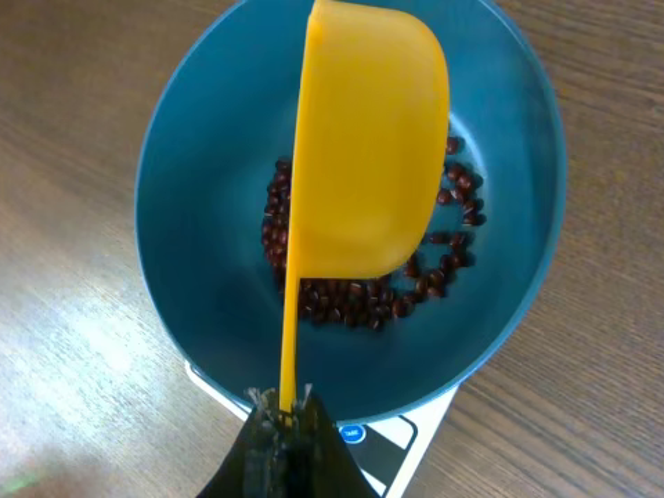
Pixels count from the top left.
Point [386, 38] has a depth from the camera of 0.10 m.
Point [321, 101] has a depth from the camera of 0.09 m.
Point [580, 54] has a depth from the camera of 0.23 m.
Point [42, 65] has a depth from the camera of 0.40 m.
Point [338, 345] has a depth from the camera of 0.21 m.
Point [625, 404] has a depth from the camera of 0.21 m.
